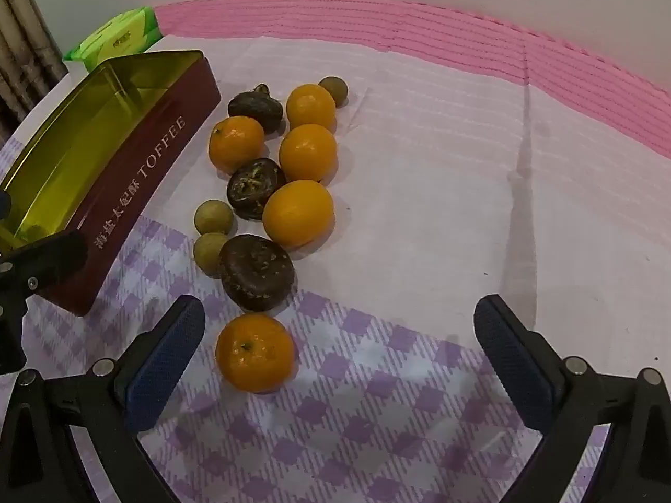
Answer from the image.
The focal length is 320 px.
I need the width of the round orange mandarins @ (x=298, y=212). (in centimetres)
4.0 cm
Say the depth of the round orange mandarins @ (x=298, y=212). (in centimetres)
16.8 cm
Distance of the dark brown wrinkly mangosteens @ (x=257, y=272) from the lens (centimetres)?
15.3 cm
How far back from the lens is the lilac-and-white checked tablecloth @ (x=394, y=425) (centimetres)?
12.9 cm
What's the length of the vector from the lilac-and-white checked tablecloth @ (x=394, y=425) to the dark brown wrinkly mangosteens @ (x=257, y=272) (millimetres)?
103 mm
